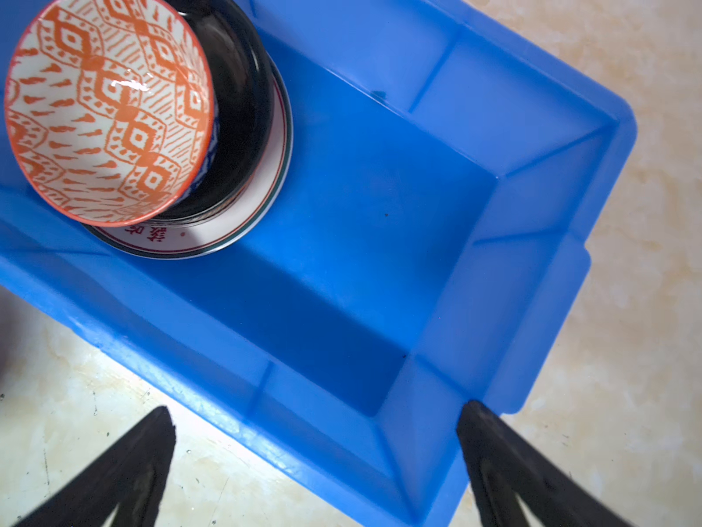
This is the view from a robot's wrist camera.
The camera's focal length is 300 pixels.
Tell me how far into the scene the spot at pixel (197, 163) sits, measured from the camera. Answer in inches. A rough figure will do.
6 in
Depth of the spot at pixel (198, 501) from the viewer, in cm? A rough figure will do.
23 cm
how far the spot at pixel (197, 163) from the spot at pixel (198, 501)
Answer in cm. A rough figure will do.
24 cm
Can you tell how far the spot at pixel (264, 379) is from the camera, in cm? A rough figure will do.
19 cm
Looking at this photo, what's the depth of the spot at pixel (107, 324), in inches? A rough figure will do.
5 in
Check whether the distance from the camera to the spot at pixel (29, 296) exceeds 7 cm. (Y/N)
Y
